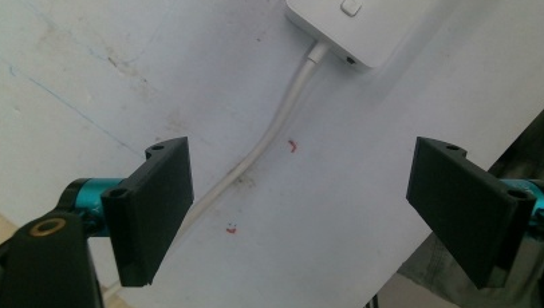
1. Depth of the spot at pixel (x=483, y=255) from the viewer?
It's roughly 7.4 centimeters from the lens.
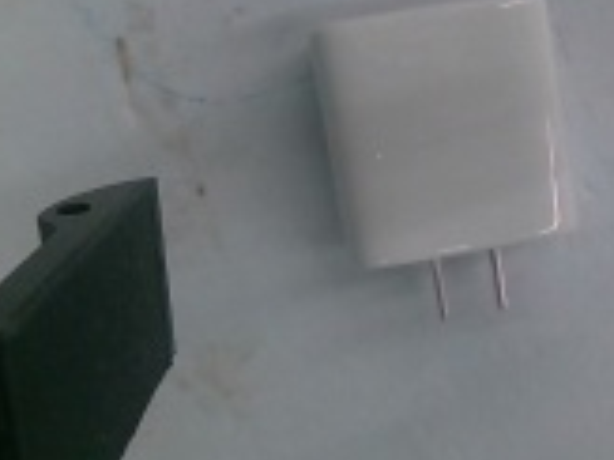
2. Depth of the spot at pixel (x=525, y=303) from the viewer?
It's roughly 18.5 centimeters from the lens.
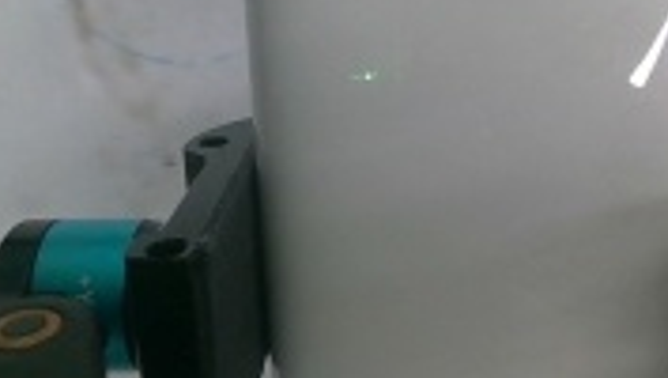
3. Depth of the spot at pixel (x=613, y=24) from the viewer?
It's roughly 7.9 centimeters from the lens.
